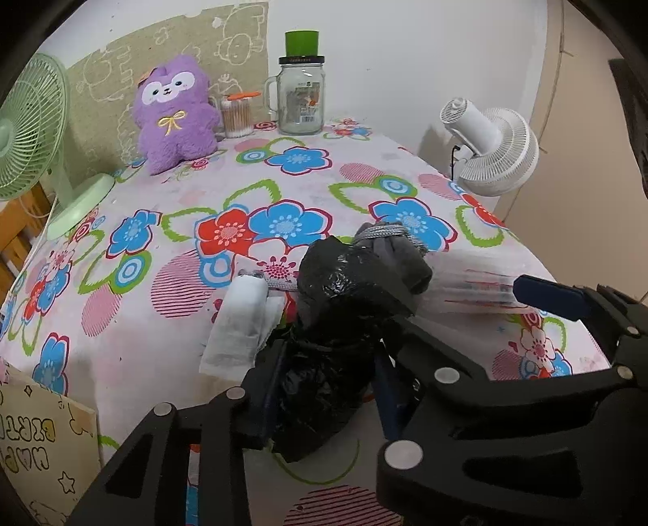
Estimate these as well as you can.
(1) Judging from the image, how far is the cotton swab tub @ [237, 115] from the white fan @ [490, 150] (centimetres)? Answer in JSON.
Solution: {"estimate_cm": 59.7}
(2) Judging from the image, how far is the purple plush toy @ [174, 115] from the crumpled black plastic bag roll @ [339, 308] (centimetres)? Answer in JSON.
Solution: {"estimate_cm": 37.8}
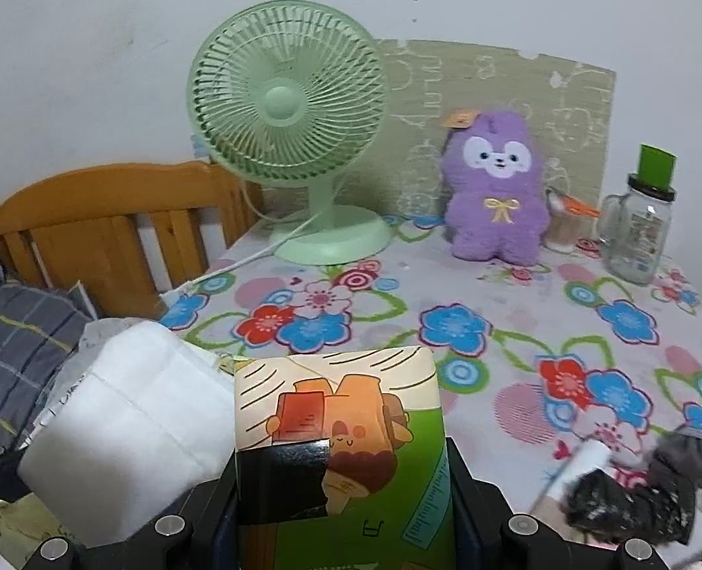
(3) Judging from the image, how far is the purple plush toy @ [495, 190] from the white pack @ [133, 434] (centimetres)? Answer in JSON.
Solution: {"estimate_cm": 48.0}
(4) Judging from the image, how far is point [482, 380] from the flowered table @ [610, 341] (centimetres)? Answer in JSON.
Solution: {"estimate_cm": 17.0}
